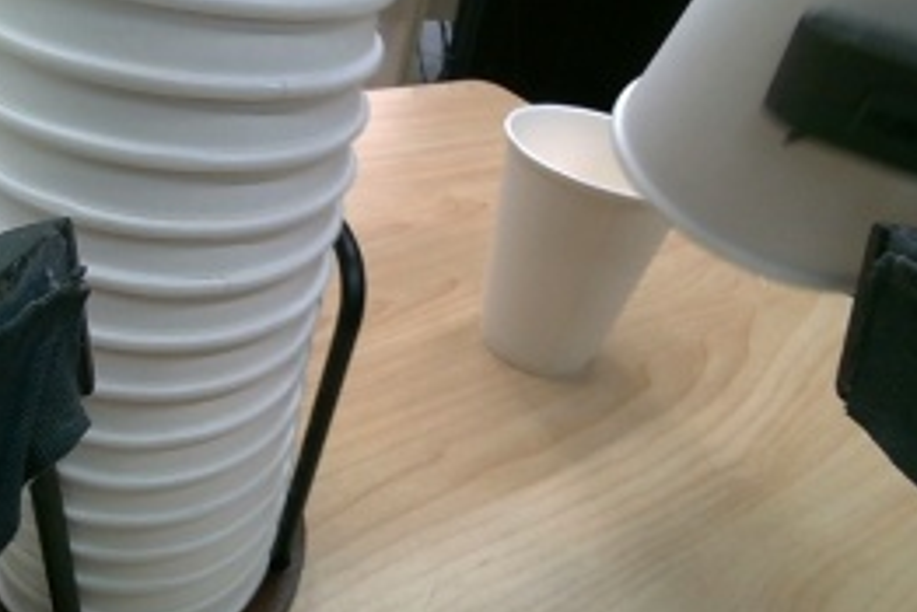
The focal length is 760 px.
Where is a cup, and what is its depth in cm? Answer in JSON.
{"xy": [579, 236], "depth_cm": 31.8}
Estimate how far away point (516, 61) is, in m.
1.672
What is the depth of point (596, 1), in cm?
146.9
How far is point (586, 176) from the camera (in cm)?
37.2
